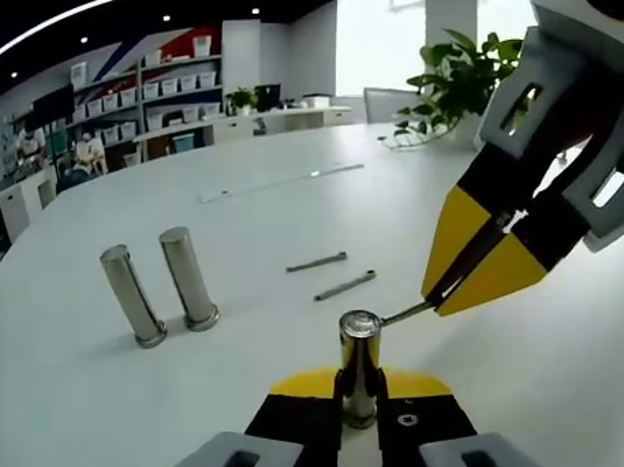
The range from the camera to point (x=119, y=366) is 14 centimeters.
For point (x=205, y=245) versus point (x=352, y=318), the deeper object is point (x=205, y=245).
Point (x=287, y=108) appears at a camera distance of 355 centimeters.
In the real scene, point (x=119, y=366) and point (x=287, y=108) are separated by 382 centimeters, point to point.
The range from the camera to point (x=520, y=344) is 13 centimeters.
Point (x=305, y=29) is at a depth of 449 centimeters.
